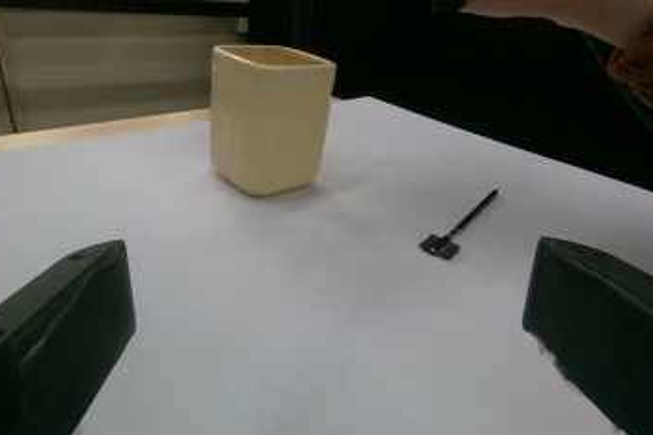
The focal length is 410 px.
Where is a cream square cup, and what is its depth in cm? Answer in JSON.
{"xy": [269, 118], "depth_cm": 31.2}
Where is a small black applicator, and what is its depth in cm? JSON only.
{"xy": [458, 227], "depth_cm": 34.7}
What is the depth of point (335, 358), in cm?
21.7
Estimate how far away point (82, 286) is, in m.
0.069
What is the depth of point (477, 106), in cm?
97.5
